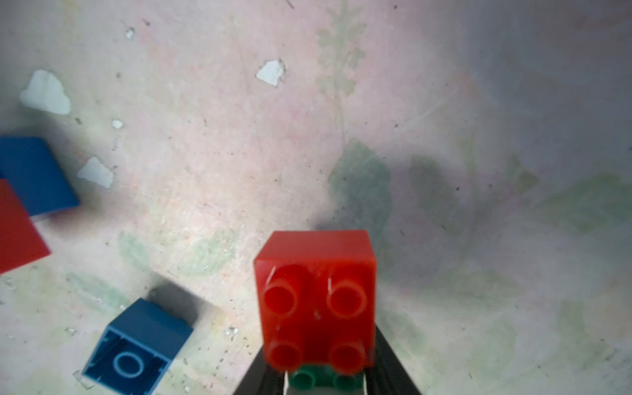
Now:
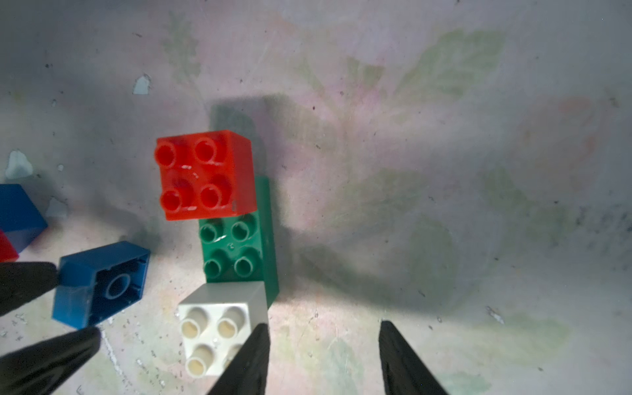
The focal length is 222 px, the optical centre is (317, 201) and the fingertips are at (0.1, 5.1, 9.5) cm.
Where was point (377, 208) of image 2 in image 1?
[470, 300]
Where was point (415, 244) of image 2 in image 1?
[485, 338]
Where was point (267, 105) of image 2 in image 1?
[413, 165]
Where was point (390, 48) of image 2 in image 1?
[554, 164]
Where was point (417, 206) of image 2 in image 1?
[502, 309]
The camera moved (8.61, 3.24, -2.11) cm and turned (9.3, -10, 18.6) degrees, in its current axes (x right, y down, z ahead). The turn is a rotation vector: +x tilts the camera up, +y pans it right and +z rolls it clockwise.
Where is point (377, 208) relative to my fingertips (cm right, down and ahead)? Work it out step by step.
In image 1: (470, 300)
Lens distortion: small
With the camera's turn undone = (470, 300) rotated by (-9.3, 10, -18.6) degrees = (591, 291)
Disparity in x = 591 - 377 = 214 px
Pixels from centre = 591 - 317 = 274 px
Depth = (focal length × move right - pixels from centre × move ahead) / disparity = (222 × 8.61 - 274 × (-2.11)) / 214 = (1911.42 - (-578.14)) / 214 = 2489.56 / 214 = 11.6 cm
Right of the camera = (x - centre x) × depth / focal length = (377 - 317) × 11.6 / 222 = 3.1 cm
Down from the camera = (y - centre y) × depth / focal length = (208 - 201) × 11.6 / 222 = 0.4 cm
Offset = (right, down, depth) - fingertips = (3.1, 0.4, 11.6) - (0.1, 5.1, 9.5) = (3.0, -4.7, 2.1) cm
If I closed now, would that point be between the fingertips? no
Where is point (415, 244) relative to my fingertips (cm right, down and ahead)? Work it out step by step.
In image 1: (485, 338)
Lens distortion: small
With the camera's turn undone = (485, 338) rotated by (-9.3, 10, -18.6) degrees = (640, 337)
Disparity in x = 640 - 415 = 225 px
Pixels from centre = 640 - 317 = 323 px
Depth = (focal length × move right - pixels from centre × move ahead) / disparity = (222 × 8.61 - 323 × (-2.11)) / 225 = (1911.42 - (-681.53)) / 225 = 2592.95 / 225 = 11.5 cm
Right of the camera = (x - centre x) × depth / focal length = (415 - 317) × 11.5 / 222 = 5.1 cm
Down from the camera = (y - centre y) × depth / focal length = (244 - 201) × 11.5 / 222 = 2.2 cm
Offset = (right, down, depth) - fingertips = (5.1, 2.2, 11.5) - (0.1, 5.1, 9.5) = (5.0, -2.9, 2.0) cm
If I closed now, would that point be between the fingertips? no
